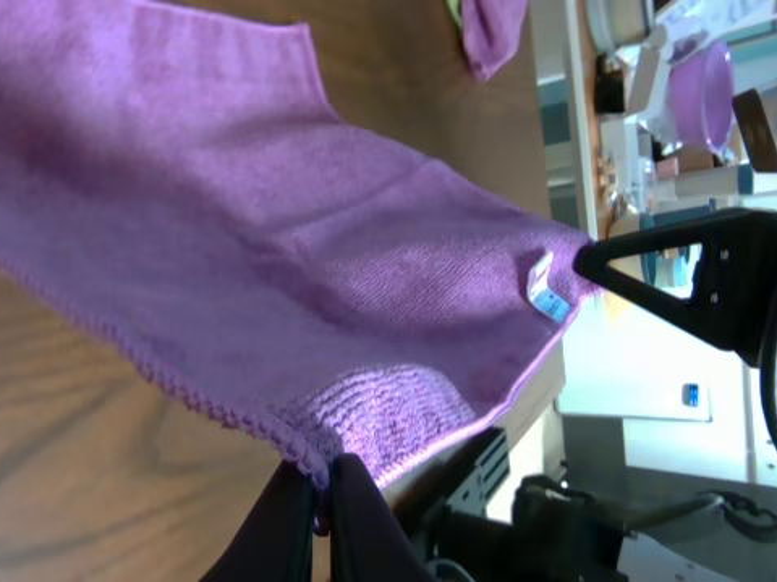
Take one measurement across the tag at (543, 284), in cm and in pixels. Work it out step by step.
Real span ≈ 3.1 cm
Endpoints: (536, 263), (555, 320)
Span in the image = √((555 − 536)² + (320 − 263)²) = 60 px
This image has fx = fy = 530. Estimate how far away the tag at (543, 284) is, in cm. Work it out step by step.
Depth = focal length × real span ÷ span in the image = 530 × 3.1 ÷ 60 = 27.4 cm
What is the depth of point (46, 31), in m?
0.243
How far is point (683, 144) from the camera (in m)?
1.634
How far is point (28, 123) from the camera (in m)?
0.236
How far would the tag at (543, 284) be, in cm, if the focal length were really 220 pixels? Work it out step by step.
Depth = focal length × real span ÷ span in the image = 220 × 3.1 ÷ 60 = 11.4 cm
